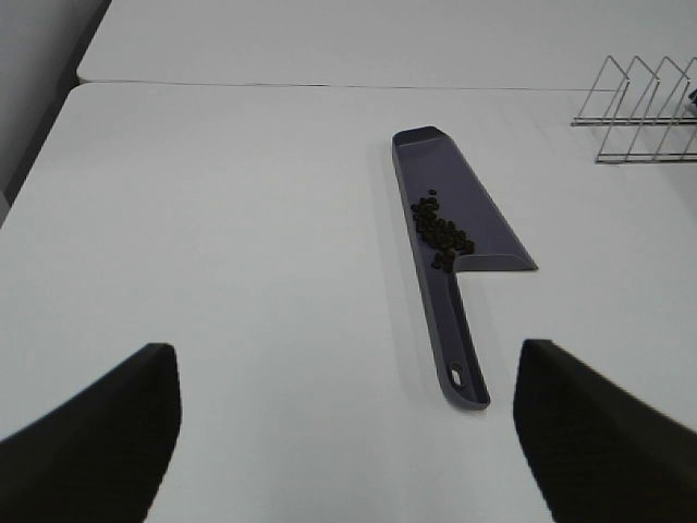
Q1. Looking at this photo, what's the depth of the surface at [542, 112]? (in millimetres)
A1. Close to 692 millimetres.

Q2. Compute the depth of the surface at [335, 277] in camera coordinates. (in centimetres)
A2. Looks like 48.5 centimetres.

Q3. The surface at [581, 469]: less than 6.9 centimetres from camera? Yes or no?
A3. no

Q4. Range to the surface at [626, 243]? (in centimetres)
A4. It's roughly 53.4 centimetres from the lens.

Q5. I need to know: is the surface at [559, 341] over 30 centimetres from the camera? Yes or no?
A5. yes

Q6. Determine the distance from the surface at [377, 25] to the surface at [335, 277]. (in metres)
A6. 0.512 metres or so.

